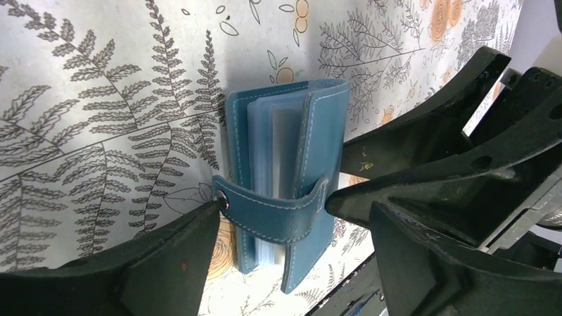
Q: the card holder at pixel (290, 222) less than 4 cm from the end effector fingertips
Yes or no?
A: yes
